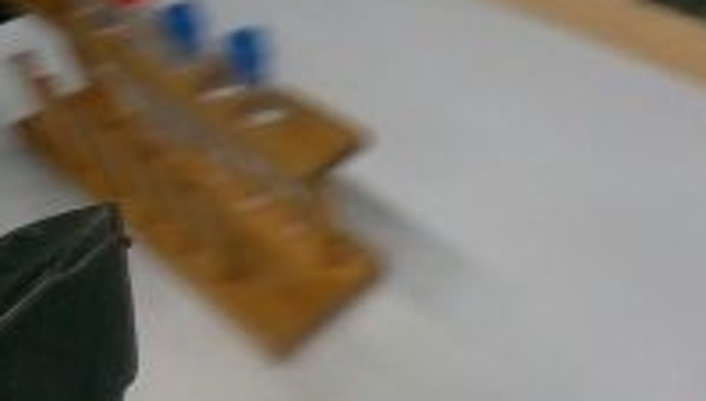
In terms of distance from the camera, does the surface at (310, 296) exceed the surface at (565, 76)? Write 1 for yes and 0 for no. 0
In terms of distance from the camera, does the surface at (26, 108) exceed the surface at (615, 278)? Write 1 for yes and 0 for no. 1
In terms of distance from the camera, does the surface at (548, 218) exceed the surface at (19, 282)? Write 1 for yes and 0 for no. 1
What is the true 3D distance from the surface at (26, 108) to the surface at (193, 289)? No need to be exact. 8in.
